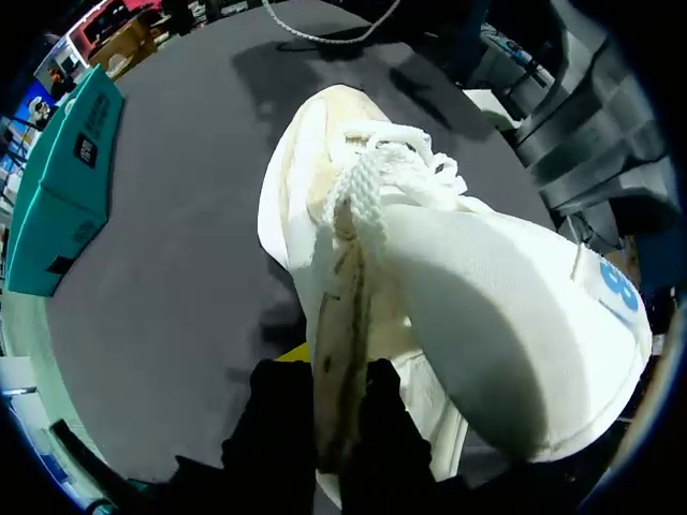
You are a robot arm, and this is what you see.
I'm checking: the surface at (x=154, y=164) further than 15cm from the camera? yes
